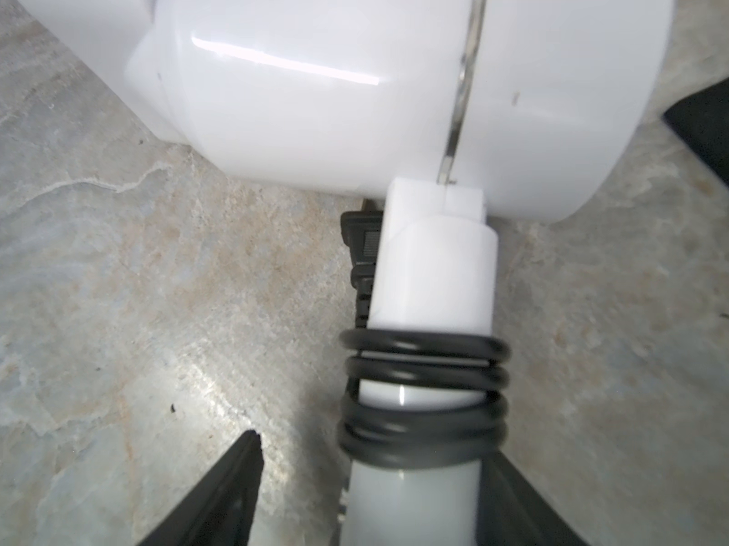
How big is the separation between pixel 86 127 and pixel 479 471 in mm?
200

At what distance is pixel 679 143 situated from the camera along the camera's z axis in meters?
0.12

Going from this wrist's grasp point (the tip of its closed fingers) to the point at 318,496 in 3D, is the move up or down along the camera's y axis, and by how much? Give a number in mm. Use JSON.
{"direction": "down", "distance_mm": 22}

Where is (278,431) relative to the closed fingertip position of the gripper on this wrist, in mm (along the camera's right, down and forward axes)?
(-33, 3, 17)

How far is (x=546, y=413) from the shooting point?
0.356 feet

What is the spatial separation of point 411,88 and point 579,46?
0.03m

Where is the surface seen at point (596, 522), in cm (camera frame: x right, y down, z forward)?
(7.7, 7.8, 10.1)

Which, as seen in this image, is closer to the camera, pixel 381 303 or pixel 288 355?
pixel 381 303

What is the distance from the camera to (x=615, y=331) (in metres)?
0.11

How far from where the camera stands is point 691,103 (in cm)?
12.1

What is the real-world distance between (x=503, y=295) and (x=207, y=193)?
0.13m

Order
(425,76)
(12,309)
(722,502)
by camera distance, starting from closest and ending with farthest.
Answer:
(425,76) → (722,502) → (12,309)

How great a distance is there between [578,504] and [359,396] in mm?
92

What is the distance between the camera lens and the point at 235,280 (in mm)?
124

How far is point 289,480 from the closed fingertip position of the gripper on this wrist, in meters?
0.04

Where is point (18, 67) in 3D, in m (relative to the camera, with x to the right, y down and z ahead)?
(-0.168, -0.094, 0.150)

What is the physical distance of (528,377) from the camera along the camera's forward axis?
0.364 feet

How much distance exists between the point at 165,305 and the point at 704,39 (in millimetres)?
250

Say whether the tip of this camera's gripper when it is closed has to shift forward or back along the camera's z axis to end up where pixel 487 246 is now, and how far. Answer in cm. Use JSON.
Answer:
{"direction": "back", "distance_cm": 2.0}

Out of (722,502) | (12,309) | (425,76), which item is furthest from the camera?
(12,309)

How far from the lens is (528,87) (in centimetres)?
6.4

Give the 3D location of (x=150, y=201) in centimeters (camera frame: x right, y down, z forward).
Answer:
(-9.2, -2.9, 13.3)

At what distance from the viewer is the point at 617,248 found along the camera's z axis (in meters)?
0.12

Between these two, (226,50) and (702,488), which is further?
(702,488)

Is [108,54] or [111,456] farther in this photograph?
[111,456]

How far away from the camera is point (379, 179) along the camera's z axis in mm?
80

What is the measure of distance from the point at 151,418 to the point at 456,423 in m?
0.12
